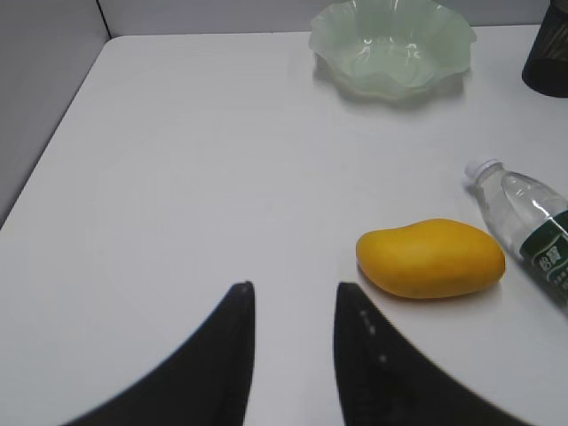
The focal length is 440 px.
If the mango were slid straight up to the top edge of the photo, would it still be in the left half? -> No.
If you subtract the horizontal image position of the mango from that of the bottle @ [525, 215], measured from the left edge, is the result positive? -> Yes.
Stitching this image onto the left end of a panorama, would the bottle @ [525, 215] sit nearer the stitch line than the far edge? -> Yes.
